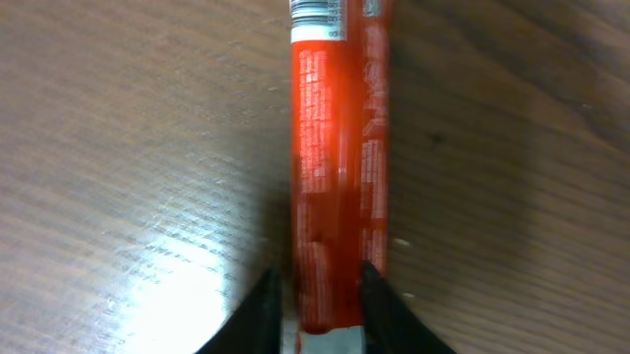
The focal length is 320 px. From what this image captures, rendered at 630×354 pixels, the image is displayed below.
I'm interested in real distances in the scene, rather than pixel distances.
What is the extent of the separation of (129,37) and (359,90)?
2.89 inches

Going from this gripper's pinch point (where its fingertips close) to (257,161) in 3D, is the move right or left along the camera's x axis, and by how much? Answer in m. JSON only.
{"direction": "left", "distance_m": 0.017}

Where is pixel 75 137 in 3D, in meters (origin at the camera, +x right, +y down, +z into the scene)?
(-0.074, -0.012, 0.099)

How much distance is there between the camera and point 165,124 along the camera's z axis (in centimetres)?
10.0

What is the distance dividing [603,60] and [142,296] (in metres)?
0.17

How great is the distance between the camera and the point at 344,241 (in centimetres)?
9.2

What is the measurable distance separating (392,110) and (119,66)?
8.7cm

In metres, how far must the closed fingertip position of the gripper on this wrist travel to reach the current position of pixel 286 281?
0.01

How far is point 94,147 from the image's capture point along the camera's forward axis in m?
0.10

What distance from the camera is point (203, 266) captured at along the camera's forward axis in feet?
0.33

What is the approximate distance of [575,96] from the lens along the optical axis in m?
0.10

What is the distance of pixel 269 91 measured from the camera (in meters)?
0.10

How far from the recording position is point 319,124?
0.09m

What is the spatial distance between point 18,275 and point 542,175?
172 mm

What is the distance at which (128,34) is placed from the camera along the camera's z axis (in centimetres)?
9.9

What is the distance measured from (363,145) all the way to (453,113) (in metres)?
0.03

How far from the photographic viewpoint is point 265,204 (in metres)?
0.10

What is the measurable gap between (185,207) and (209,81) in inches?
1.60

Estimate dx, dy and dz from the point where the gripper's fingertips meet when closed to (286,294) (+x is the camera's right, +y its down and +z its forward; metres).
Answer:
(-0.008, 0.004, 0.008)

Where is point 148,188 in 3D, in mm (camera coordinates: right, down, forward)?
(-52, 4, 100)

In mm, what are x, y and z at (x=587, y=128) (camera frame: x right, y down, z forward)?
(91, -16, 105)
